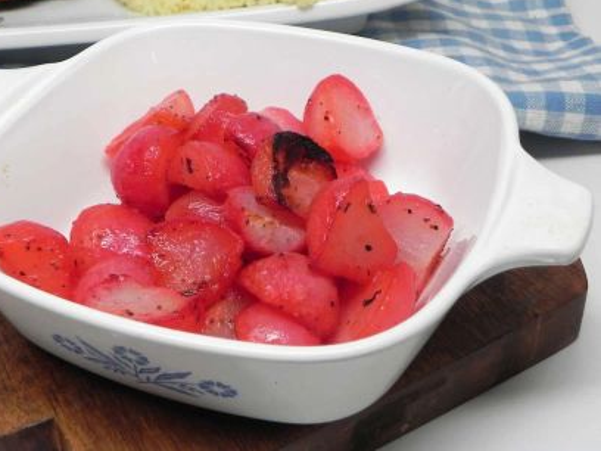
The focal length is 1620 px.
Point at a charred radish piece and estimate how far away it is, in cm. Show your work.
Location: (352, 238)
Endpoints: (352, 183), (354, 280)
Apparent span = √((354 - 352)² + (280 - 183)²) = 97 px
Physical span ≈ 2.6 cm
Distance from the camera = focal length × physical span / apparent span = 1620 × 2.6 / 97 = 43.4 cm
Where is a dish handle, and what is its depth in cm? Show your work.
Location: (539, 220)
Endpoints: (478, 282), (569, 180)
Apparent span = √((569 - 478)² + (282 - 180)²) = 137 px
Physical span ≈ 3.6 cm
Distance from the camera = focal length × physical span / apparent span = 1620 × 3.6 / 137 = 42.6 cm
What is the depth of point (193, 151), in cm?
47.3
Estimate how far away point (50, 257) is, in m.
0.46
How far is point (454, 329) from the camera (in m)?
0.47
